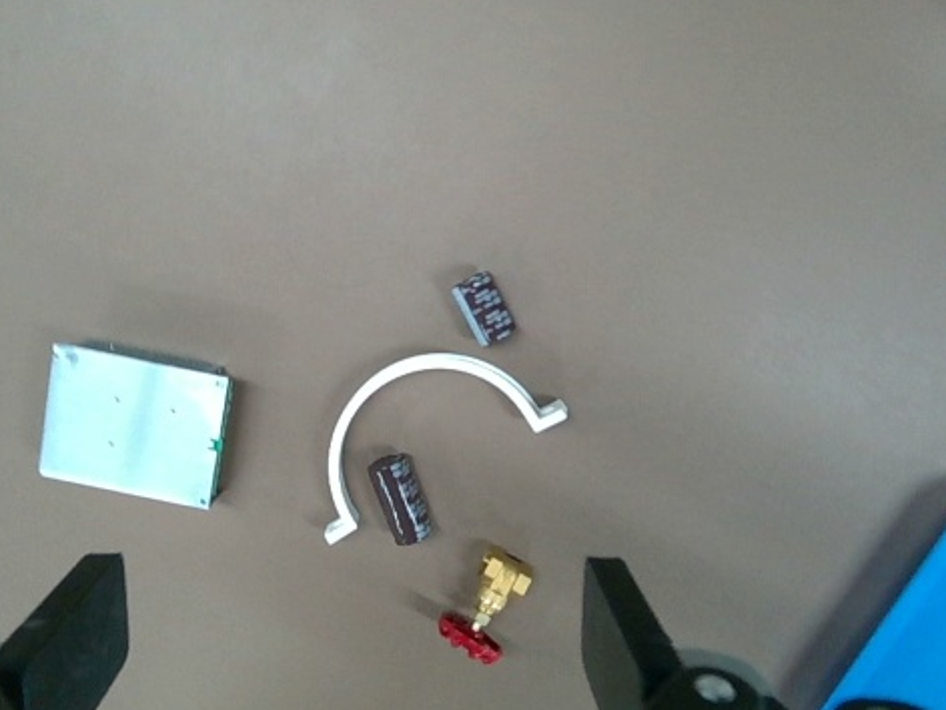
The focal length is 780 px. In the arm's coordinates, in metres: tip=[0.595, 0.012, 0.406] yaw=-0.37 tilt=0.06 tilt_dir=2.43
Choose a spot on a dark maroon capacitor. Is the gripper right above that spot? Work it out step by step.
Dark maroon capacitor: pixel (403, 502)
Going straight down, the gripper lands at: (420, 352)
Offset right in the picture ≈ -0.014 m
Offset up in the picture ≈ -0.106 m
Picture right, in the arm's axes = (cos(yaw), sin(yaw)) = (cos(-0.37), sin(-0.37)) = (0.932, -0.362)
Picture up, in the arm's axes = (-sin(yaw), cos(yaw)) = (0.362, 0.932)
Move = offset right · picture right + offset up · picture up = -0.014 · (0.932, -0.362) + (-0.106) · (0.362, 0.932) = (-0.051, -0.094) m
New position = tip + move = (0.595, 0.012) + (-0.051, -0.094) = (0.544, -0.082) m
Length of the move = √((-0.051)² + (-0.094)²) = 0.107 m
Lined up (within 0.02 m)? 0.107 ≥ 0.02, so no
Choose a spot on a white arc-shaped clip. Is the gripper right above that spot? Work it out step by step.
White arc-shaped clip: pixel (550, 416)
Going straight down, the gripper lands at: (420, 352)
Offset right in the picture ≈ 0.091 m
Offset up in the picture ≈ -0.044 m
Picture right, in the arm's axes = (cos(yaw), sin(yaw)) = (cos(-0.37), sin(-0.37)) = (0.932, -0.362)
Picture up, in the arm's axes = (-sin(yaw), cos(yaw)) = (0.362, 0.932)
Move = offset right · picture right + offset up · picture up = 0.091 · (0.932, -0.362) + (-0.044) · (0.362, 0.932) = (0.069, -0.074) m
New position = tip + move = (0.595, 0.012) + (0.069, -0.074) = (0.664, -0.062) m
Length of the move = √(0.069² + (-0.074)²) = 0.101 m
Lined up (within 0.02 m)? 0.101 ≥ 0.02, so no
